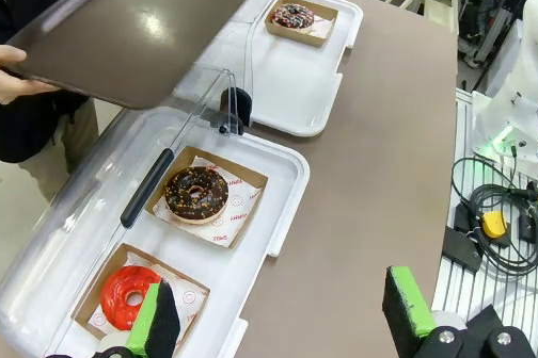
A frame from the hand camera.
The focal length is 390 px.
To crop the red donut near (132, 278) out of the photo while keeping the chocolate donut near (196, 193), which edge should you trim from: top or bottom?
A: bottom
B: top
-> A: bottom
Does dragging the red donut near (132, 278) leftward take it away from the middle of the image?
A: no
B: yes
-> B: yes
